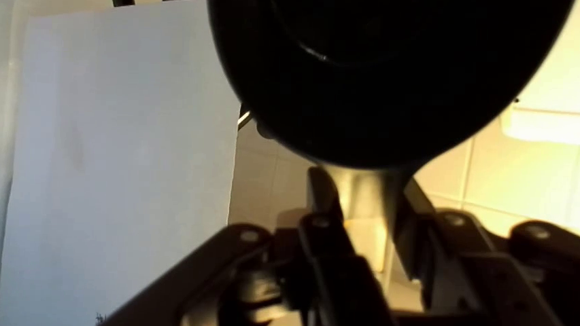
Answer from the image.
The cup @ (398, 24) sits 0.17 metres from the camera.
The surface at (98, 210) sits 0.59 metres from the camera.
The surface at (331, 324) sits 0.09 metres from the camera.
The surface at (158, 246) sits 0.50 metres from the camera.
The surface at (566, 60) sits 0.47 metres from the camera.
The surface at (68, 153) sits 0.65 metres from the camera.
